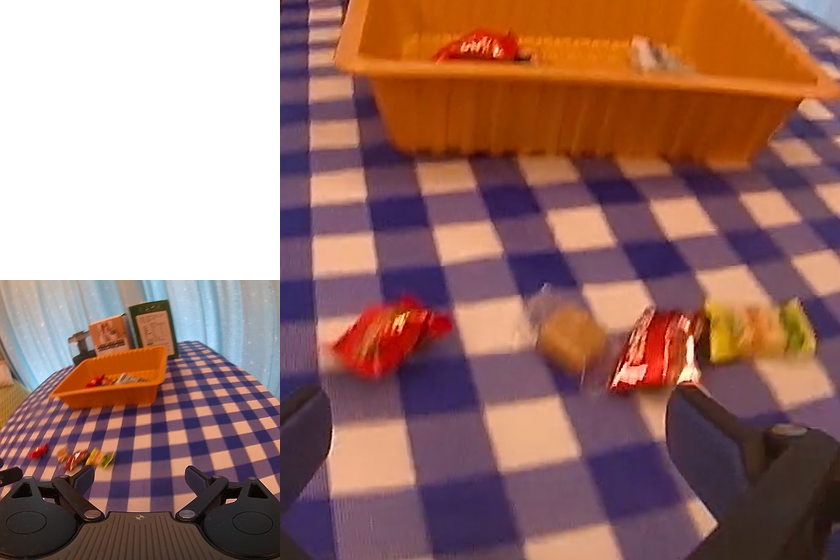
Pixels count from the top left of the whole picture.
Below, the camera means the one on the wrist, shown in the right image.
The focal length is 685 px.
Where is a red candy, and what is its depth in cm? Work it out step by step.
Position in the image: (388, 336)
Endpoints: (341, 368), (426, 308)
Span in the image = √((426 − 341)² + (368 − 308)²) = 104 px
Actual span ≈ 3.8 cm
Distance = focal length × actual span / span in the image = 685 × 3.8 / 104 = 25.0 cm
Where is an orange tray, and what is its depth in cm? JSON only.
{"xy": [580, 107], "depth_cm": 34.6}
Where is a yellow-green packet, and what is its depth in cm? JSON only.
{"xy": [755, 332], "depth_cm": 25.7}
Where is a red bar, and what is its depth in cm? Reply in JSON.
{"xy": [652, 349], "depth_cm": 24.5}
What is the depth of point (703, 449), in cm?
11.1
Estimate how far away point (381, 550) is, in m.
0.19
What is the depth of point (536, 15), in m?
0.49
